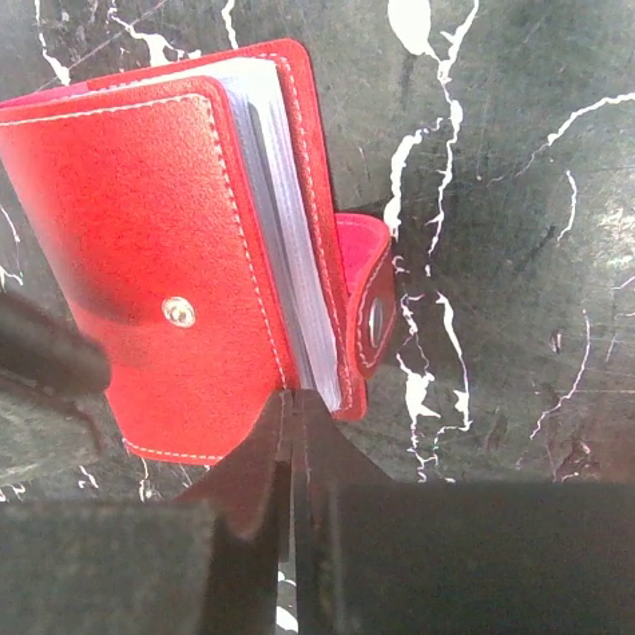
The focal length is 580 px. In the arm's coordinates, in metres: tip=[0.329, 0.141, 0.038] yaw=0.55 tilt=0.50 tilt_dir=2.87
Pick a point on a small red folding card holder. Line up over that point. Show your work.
Small red folding card holder: pixel (119, 147)
Spot straight below the gripper: (305, 347)
Error right in the image ≈ -0.029 m
Error up in the image ≈ 0.062 m
Image right, in the arm's axes = (cos(yaw), sin(yaw)) = (cos(0.55), sin(0.55)) = (0.853, 0.523)
Image up, in the arm's axes = (-sin(yaw), cos(yaw)) = (-0.523, 0.853)
Move = error right * image right + error up * image up = -0.029 * (0.853, 0.523) + 0.062 * (-0.523, 0.853) = (-0.057, 0.038) m
Target = tip + move = (0.329, 0.141) + (-0.057, 0.038) = (0.272, 0.179) m
Length of the move = sqrt((-0.057)^2 + 0.038^2) = 0.069 m
Lined up already (within 0.02 m)? 0.069 >= 0.02, so no
